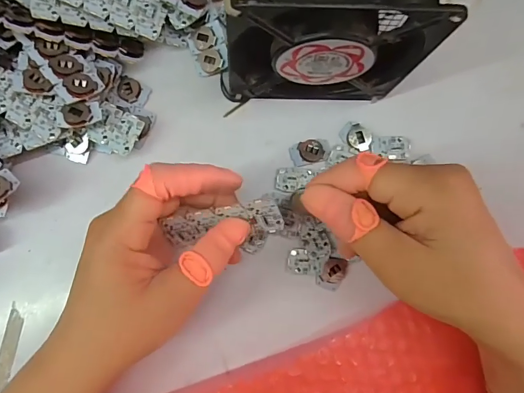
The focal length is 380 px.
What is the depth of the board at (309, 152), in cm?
28.8
